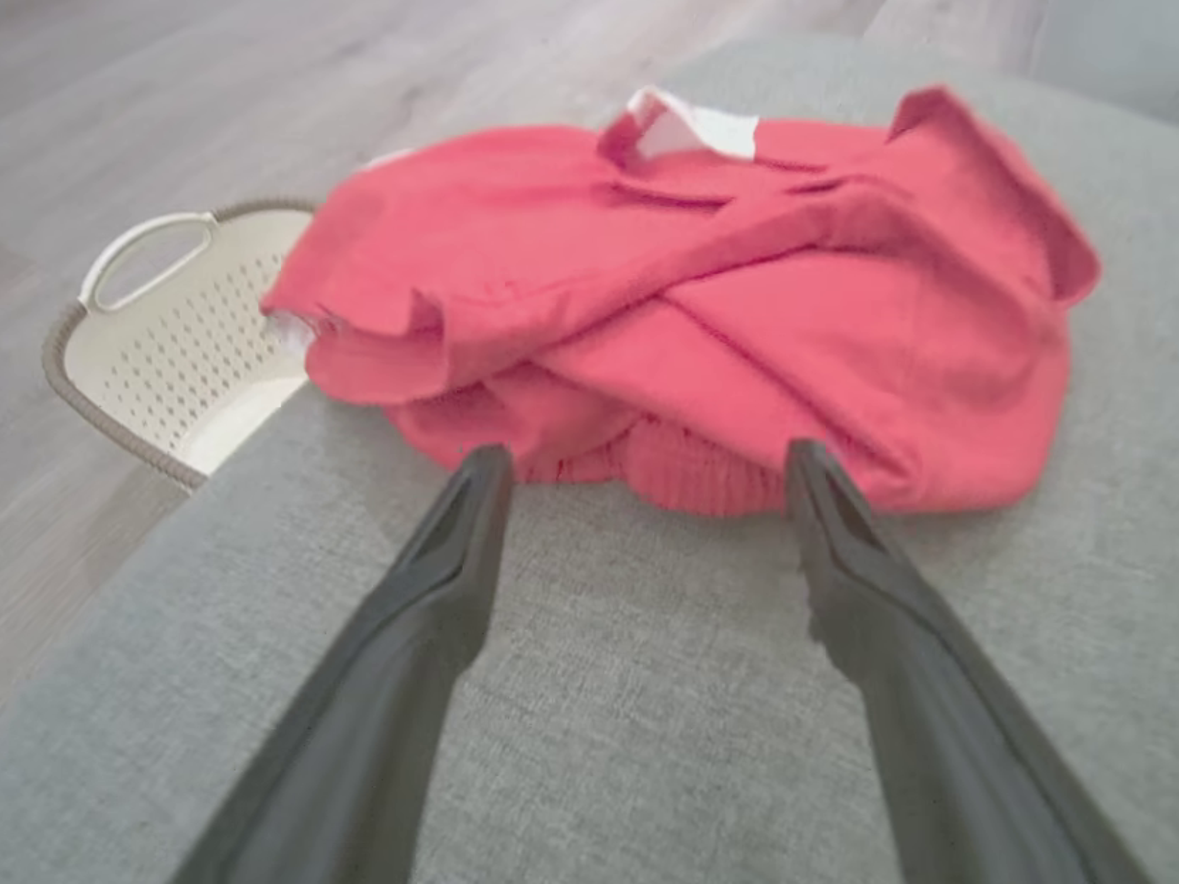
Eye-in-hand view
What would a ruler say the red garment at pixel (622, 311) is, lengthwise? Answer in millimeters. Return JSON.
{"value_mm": 214}

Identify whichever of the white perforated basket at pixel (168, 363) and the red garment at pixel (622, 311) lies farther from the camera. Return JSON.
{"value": "white perforated basket"}

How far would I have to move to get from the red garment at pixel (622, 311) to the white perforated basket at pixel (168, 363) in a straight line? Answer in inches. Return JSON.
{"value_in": 22.6}

